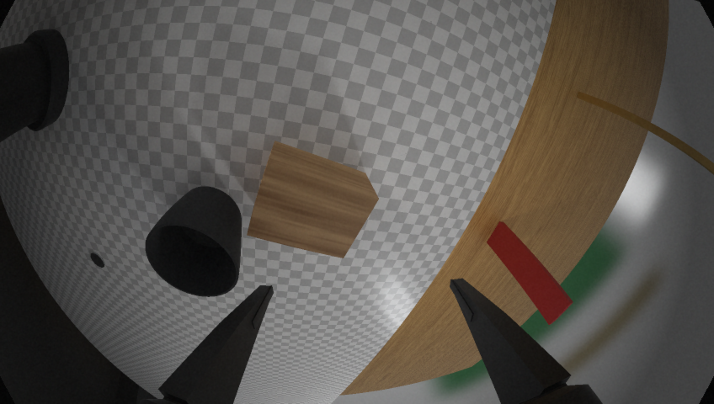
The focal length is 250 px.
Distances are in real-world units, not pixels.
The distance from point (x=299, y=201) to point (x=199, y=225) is 63mm.
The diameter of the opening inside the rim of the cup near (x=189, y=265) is 66mm.
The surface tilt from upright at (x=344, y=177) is 0°.
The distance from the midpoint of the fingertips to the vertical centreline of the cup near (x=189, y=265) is 111mm.
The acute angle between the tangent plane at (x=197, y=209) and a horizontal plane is 84°.
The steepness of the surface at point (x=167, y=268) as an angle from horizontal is 86°.
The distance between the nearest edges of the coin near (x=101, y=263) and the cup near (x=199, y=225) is 153mm.
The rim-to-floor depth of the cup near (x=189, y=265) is 48mm.
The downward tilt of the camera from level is 55°.
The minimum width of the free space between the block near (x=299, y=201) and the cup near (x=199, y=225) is 8mm.
